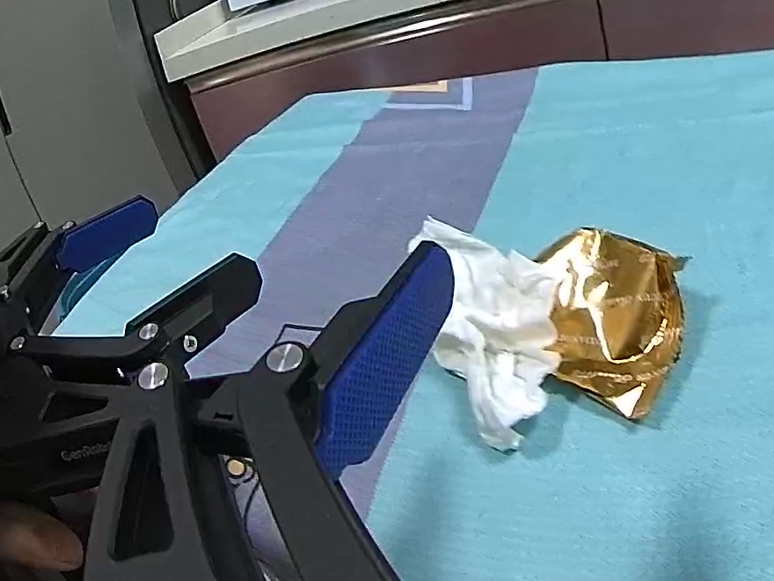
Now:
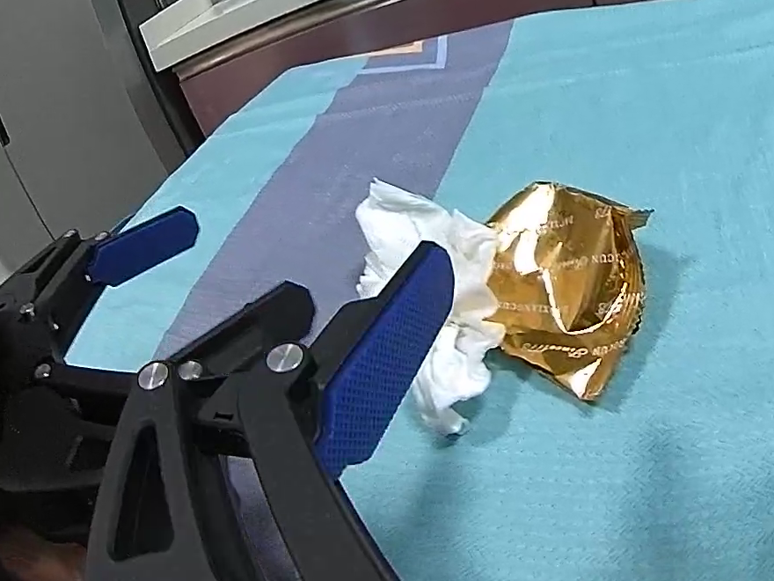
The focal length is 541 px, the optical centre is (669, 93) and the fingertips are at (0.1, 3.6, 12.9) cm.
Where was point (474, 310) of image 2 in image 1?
[532, 340]
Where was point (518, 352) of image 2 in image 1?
[568, 377]
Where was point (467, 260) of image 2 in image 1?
[524, 295]
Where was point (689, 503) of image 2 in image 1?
[726, 504]
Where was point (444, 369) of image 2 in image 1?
[505, 391]
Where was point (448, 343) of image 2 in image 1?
[507, 369]
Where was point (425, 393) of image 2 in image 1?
[486, 414]
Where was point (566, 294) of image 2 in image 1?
[612, 327]
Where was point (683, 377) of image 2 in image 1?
[716, 400]
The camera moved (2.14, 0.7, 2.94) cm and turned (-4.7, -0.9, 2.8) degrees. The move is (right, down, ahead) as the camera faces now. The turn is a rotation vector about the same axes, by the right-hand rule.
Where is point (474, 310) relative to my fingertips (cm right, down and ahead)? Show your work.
In image 1: (532, 340)
Lens distortion: too large to triangulate
Depth by eye ≈ 16.9 cm
Right of the camera ≈ -6.8 cm
Down from the camera ≈ 7.5 cm
From the fingertips = (right, down, depth) − fingertips = (-6.8, 7.5, 16.9) − (0.1, 3.6, 12.9) = (-6.9, 3.9, 4.0) cm
Between the fingers? no
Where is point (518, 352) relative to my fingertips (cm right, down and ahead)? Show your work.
In image 1: (568, 377)
Lens distortion: too large to triangulate
Depth by eye ≈ 16.9 cm
Right of the camera ≈ -5.3 cm
Down from the camera ≈ 9.1 cm
From the fingertips = (right, down, depth) − fingertips = (-5.3, 9.1, 16.9) − (0.1, 3.6, 12.9) = (-5.4, 5.5, 4.0) cm
Between the fingers? no
